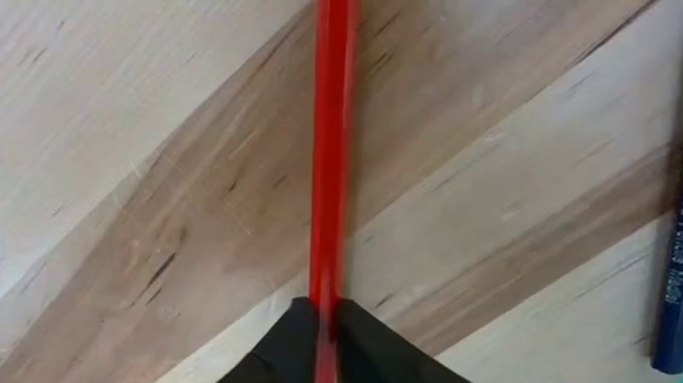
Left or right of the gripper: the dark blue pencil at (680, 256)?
Right.
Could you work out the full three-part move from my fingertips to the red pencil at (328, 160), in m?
0.002 m left, 0.041 m up and 0.005 m back.
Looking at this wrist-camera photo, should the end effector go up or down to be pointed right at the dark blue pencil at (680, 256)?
Up.
